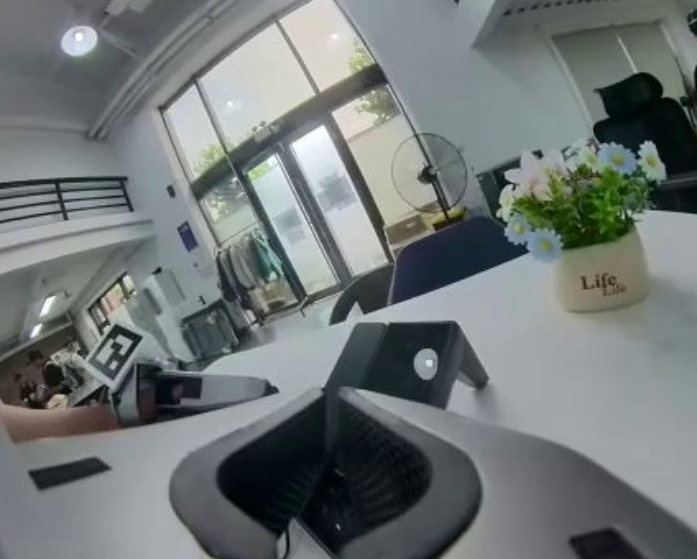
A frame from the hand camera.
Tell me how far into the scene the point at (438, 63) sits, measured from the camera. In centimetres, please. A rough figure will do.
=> 243 cm from the camera.
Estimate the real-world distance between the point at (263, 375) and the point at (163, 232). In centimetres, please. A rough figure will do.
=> About 454 cm apart.
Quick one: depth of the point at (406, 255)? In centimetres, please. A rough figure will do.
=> I'd say 69 cm.
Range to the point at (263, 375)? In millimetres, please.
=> That's 496 mm.
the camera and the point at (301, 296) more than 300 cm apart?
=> yes
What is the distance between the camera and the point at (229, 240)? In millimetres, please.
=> Roughly 3806 mm.
